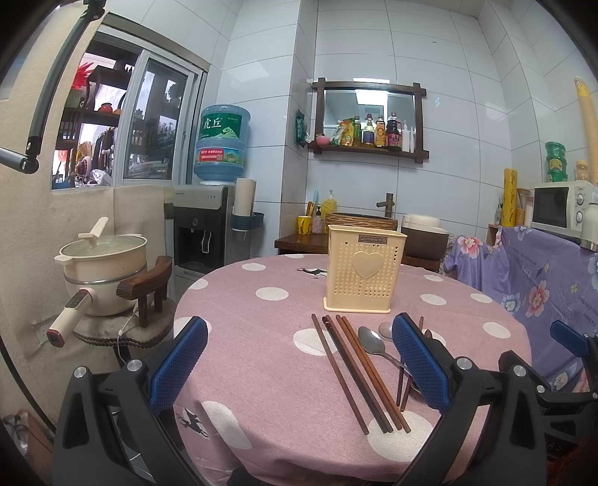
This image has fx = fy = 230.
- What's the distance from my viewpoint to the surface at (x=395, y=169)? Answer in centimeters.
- 128.5 centimeters
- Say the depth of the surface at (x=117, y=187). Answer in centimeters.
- 70.1 centimeters
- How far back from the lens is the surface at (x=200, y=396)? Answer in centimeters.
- 18.8 centimeters
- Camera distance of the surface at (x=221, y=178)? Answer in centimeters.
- 100.8 centimeters
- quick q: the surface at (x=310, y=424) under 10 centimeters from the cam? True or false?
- false
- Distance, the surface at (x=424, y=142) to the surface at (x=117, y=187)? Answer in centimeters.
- 167.3 centimeters
